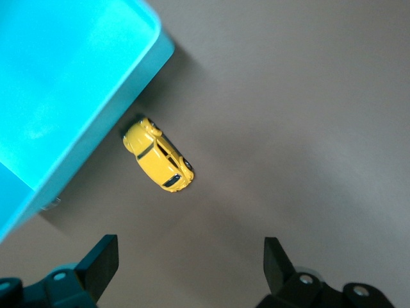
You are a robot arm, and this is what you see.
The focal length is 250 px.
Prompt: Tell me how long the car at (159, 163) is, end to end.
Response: I'd guess 10.6 centimeters.

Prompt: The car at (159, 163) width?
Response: roughly 5.0 centimeters

